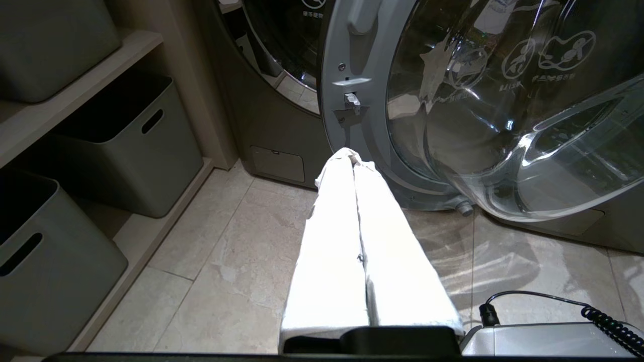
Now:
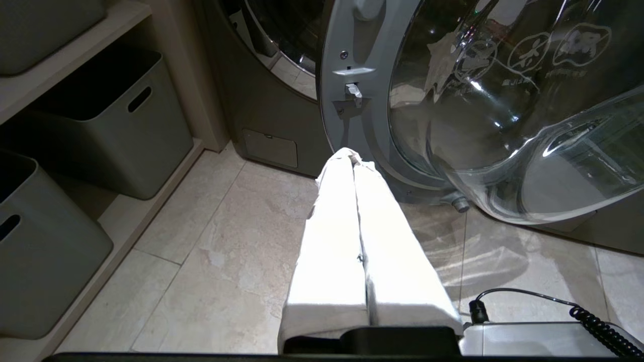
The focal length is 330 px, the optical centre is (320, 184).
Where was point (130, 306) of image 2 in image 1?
[145, 322]
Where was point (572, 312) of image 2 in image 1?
[584, 313]
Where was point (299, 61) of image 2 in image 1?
[301, 78]
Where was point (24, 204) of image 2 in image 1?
[46, 223]
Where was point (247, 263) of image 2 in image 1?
[258, 277]
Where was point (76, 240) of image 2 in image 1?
[93, 257]
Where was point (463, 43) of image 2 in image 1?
[452, 52]
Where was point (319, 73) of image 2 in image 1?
[319, 85]
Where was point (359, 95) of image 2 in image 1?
[357, 103]
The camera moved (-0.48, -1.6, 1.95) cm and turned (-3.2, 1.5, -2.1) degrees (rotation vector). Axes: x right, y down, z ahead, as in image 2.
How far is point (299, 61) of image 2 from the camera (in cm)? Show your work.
In image 1: (301, 78)
Lens distortion: small
Without the rotation = (301, 78) rotated by (3.2, -1.5, 2.1) degrees = (296, 56)
Shift in y = 56 - 61 = -5 px, too small to triangulate
Estimated depth ≈ 69.6 cm
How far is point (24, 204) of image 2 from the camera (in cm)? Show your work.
In image 1: (46, 223)
Lens distortion: small
Without the rotation = (46, 223) rotated by (3.2, -1.5, 2.1) degrees = (31, 195)
Shift in y = 195 - 204 = -9 px, too small to triangulate
Estimated depth ≈ 59.8 cm
